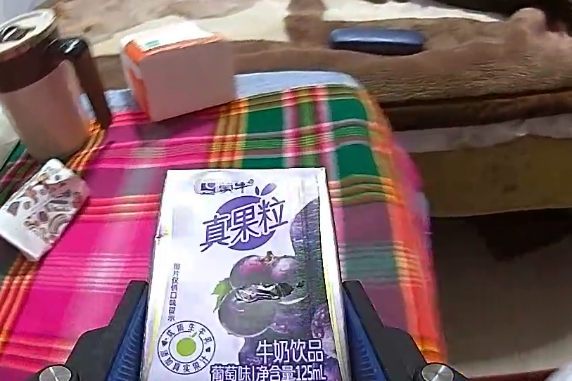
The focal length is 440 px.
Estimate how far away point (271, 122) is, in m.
0.378
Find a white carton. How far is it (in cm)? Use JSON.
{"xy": [243, 327], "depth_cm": 9.9}
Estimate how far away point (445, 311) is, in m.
0.721
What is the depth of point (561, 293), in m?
0.672
